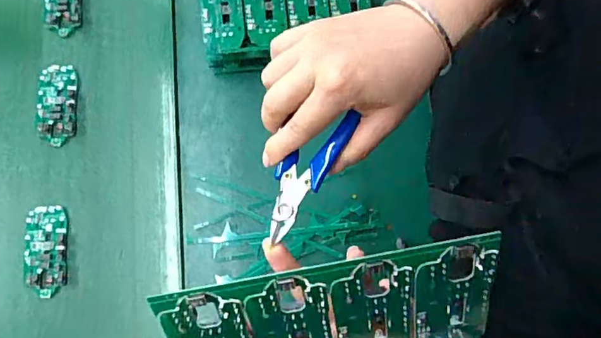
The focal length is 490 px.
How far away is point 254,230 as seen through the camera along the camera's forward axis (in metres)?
0.55

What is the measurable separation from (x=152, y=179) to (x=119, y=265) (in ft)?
0.34

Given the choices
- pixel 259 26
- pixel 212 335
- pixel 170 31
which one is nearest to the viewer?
pixel 212 335

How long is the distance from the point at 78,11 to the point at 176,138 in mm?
207

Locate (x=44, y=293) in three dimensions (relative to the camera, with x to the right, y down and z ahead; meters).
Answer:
(-0.283, 0.137, 0.536)

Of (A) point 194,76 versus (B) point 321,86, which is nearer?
(B) point 321,86

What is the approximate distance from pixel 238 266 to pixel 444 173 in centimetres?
24.6

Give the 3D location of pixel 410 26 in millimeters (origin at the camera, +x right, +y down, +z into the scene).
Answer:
(67, -87, 299)

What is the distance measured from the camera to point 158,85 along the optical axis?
0.59m

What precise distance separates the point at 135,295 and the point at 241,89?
26.4cm

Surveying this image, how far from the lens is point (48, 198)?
0.56 meters

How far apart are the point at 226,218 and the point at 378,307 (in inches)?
11.52

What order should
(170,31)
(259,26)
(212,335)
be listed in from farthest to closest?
1. (170,31)
2. (259,26)
3. (212,335)

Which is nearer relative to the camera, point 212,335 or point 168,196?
point 212,335

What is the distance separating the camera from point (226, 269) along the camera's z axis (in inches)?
21.06

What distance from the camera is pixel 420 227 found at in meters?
0.55

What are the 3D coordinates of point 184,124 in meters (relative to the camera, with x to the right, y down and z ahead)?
(-0.138, -0.053, 0.575)

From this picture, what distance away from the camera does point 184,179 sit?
55.6 cm

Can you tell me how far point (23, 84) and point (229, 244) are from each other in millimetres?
319

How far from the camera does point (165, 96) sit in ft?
1.94

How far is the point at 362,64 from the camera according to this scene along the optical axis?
28.7 cm

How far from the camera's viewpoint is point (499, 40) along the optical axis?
0.36 m

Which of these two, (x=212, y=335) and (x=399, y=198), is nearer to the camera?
(x=212, y=335)
